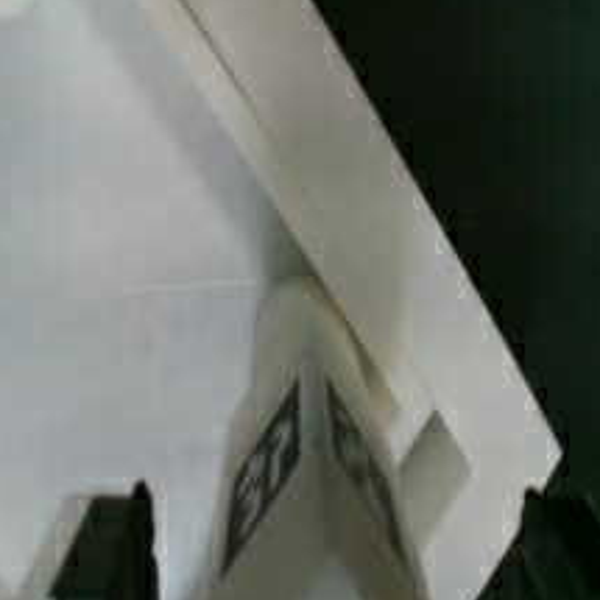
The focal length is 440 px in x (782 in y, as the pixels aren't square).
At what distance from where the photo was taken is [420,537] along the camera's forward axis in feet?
0.448

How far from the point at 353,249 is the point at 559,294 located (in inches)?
3.34

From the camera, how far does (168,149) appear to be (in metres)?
0.138

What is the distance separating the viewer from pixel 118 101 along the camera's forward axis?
0.135 metres

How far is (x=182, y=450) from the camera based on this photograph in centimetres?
15.5

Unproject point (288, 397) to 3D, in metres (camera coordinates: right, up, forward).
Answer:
(-0.002, -0.012, 0.096)

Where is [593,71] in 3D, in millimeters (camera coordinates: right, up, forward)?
(96, 42, 143)

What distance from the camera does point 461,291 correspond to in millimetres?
123

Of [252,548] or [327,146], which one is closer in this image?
[252,548]

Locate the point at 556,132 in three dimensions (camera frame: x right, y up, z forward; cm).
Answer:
(8.5, 3.1, 14.5)

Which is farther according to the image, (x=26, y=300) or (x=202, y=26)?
(x=26, y=300)

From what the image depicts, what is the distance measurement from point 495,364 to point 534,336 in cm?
4.0

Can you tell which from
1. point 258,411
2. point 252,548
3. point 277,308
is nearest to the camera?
point 252,548

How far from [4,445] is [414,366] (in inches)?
5.34

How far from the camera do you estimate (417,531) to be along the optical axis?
13.7 centimetres

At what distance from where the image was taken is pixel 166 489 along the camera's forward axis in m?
0.157

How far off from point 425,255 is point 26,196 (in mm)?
121

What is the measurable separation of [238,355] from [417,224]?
0.214ft

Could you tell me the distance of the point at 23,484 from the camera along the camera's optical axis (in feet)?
0.501

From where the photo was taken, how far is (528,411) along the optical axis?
13.1 cm

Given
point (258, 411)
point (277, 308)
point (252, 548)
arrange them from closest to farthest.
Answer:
point (252, 548) → point (258, 411) → point (277, 308)

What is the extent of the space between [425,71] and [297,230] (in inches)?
2.19
